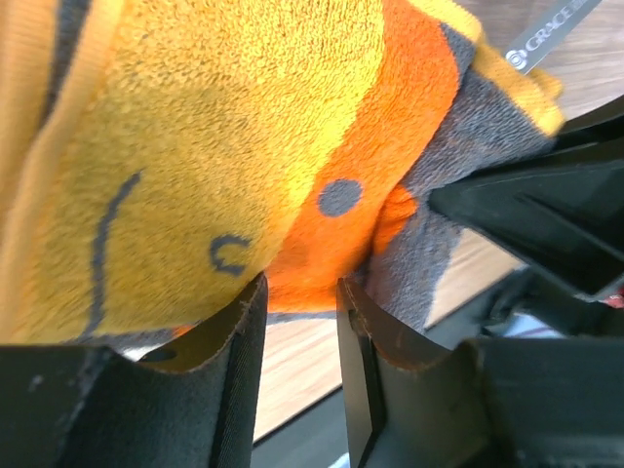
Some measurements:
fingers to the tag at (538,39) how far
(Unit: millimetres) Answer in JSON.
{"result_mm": 125}
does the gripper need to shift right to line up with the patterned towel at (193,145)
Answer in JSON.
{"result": false}
